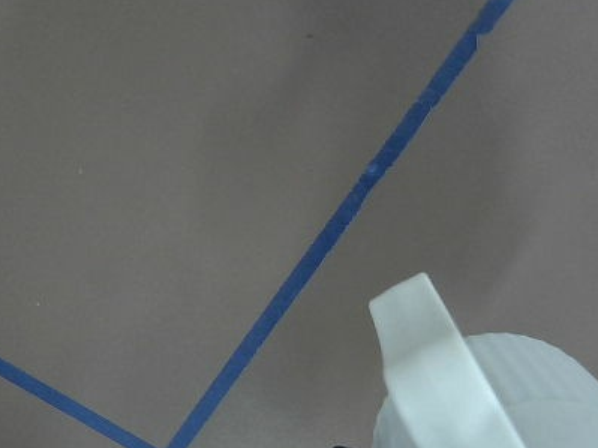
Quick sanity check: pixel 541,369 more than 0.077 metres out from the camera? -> yep
